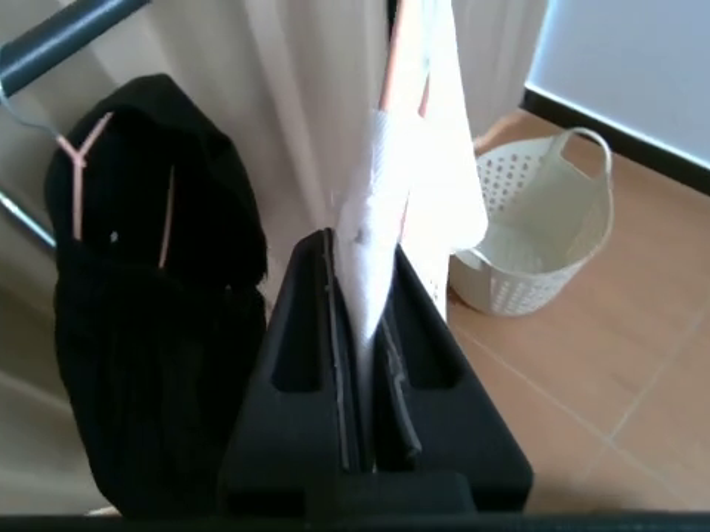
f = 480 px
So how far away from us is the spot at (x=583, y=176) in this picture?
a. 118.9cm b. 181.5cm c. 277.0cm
a
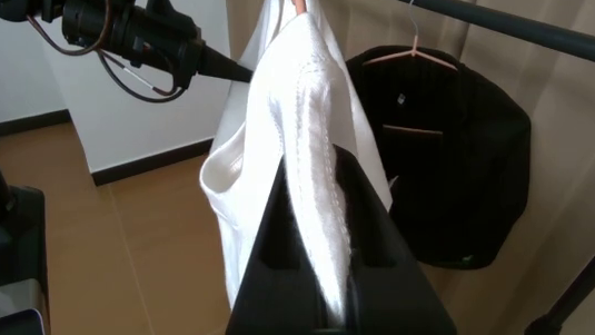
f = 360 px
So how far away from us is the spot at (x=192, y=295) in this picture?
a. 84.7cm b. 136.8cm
b
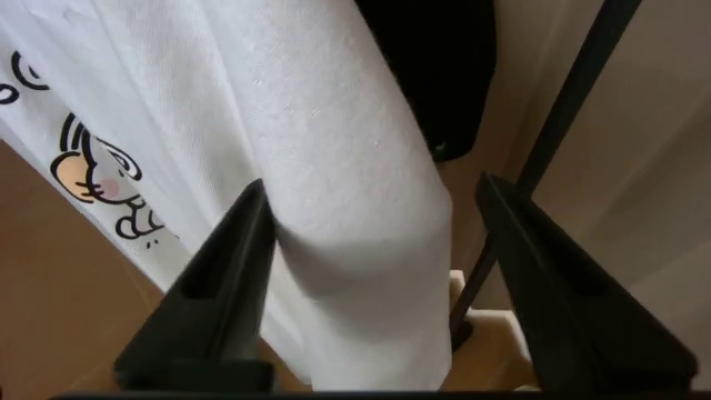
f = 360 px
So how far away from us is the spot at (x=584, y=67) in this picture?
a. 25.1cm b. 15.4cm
a
